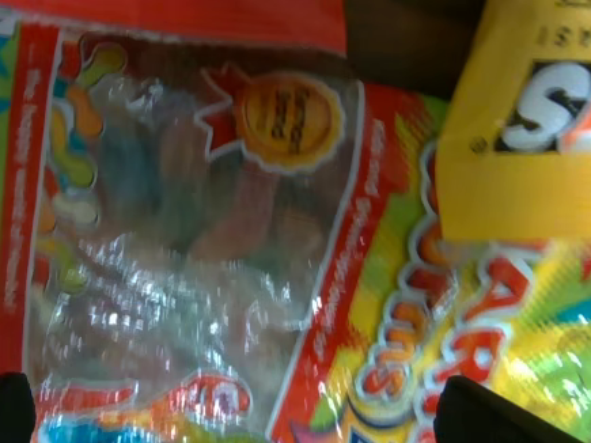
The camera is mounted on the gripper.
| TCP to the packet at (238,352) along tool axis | 29 millimetres |
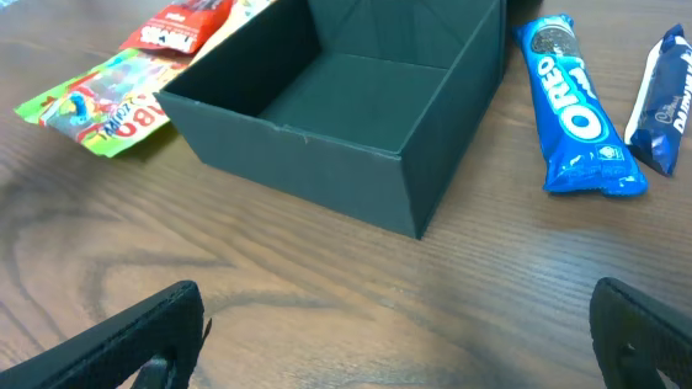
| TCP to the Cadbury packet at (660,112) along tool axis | 185 millimetres |
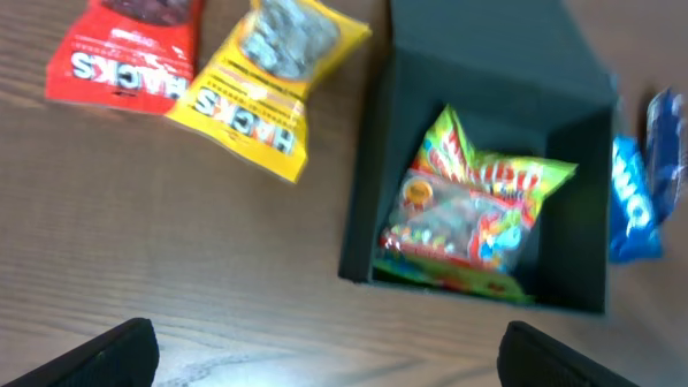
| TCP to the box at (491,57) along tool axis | 249 millimetres |
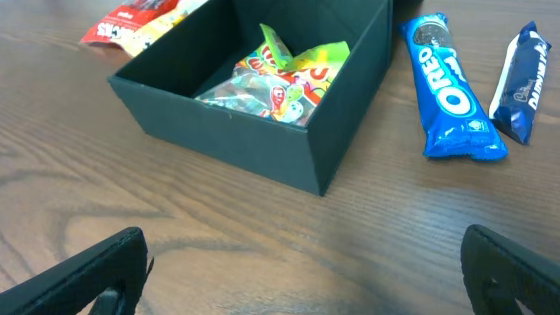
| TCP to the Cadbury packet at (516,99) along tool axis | 178 millimetres |
